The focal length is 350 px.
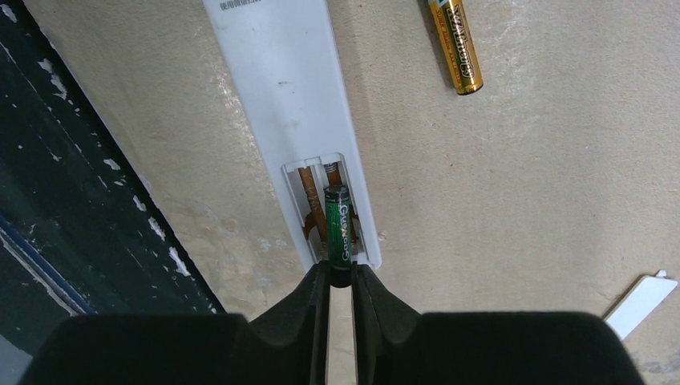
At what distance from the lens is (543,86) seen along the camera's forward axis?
0.458ft

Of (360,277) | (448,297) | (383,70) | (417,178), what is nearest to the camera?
(360,277)

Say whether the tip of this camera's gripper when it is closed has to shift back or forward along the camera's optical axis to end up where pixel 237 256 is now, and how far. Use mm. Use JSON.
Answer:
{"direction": "forward", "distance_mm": 29}

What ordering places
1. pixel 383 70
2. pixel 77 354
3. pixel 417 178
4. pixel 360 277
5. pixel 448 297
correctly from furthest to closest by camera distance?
1. pixel 448 297
2. pixel 417 178
3. pixel 383 70
4. pixel 360 277
5. pixel 77 354

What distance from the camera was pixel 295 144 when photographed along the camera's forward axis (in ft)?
0.41

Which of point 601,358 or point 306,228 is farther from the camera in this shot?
point 306,228

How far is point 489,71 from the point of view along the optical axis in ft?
0.44

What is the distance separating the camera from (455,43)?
120mm

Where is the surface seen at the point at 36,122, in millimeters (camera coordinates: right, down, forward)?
(-120, -29, 133)

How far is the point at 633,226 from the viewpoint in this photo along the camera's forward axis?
0.18 metres

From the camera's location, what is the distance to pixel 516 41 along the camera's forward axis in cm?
13.0

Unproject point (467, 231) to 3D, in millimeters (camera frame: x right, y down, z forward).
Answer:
(62, 17, 177)

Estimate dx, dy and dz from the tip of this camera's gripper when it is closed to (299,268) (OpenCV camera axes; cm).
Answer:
(-2.3, 1.1, 3.6)

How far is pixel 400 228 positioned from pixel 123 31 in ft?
0.46

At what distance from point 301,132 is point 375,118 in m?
0.04

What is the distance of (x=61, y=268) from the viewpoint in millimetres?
169

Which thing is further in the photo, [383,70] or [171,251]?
[171,251]

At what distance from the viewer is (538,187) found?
0.17 meters

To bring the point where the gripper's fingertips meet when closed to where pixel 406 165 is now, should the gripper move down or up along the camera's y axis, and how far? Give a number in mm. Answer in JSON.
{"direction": "up", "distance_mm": 40}

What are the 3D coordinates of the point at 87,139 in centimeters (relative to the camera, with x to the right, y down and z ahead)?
(-10.4, -2.3, 13.8)

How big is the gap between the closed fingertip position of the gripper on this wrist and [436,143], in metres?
0.06

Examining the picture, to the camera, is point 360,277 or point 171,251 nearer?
point 360,277

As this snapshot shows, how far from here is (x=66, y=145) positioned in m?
0.14

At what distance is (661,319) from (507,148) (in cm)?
18.4

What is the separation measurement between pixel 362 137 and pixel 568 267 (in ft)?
0.47

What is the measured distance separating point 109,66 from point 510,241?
195mm

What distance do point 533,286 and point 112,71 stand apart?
23.1 centimetres
